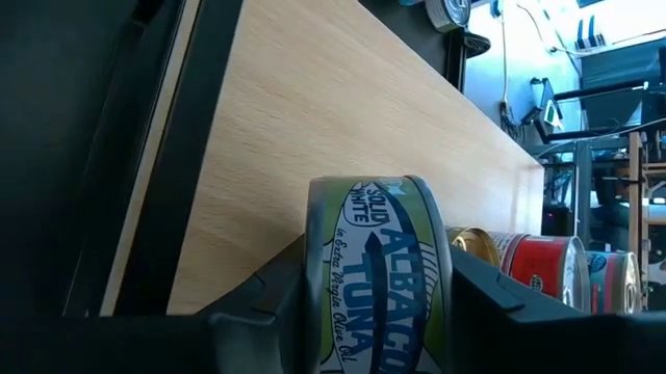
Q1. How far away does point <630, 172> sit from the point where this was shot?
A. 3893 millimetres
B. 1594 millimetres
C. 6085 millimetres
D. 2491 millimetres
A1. D

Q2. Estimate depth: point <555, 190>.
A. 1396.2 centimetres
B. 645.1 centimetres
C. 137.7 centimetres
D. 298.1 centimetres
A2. D

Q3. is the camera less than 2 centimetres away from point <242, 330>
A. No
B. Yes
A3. A

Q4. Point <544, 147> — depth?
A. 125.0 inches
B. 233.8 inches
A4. A

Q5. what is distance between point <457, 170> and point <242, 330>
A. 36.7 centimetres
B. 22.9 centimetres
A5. B

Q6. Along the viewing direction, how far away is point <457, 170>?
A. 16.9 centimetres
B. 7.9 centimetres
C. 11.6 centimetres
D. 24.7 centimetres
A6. D

